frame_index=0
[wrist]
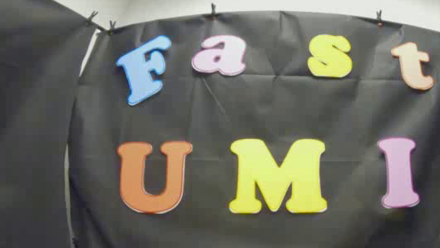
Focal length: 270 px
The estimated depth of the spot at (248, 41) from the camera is 121cm.
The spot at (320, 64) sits 106cm from the camera.
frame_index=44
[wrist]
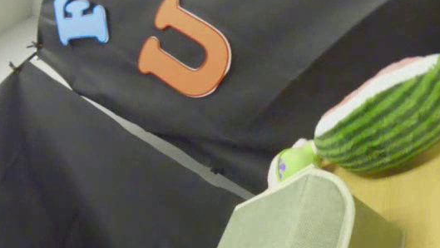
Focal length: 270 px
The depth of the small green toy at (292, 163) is 50cm.
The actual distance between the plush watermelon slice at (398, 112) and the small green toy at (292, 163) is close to 25cm.
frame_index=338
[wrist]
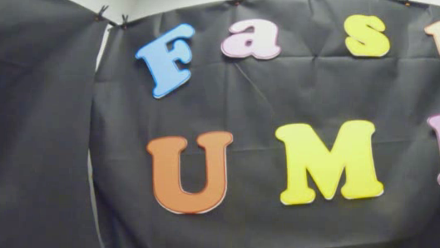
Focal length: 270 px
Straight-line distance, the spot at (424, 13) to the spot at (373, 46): 43cm.
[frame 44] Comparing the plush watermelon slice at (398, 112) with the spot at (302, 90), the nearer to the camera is the plush watermelon slice at (398, 112).
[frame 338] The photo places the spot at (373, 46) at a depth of 93cm.
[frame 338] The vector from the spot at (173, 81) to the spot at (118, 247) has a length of 81cm.
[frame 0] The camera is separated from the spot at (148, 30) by 142cm.
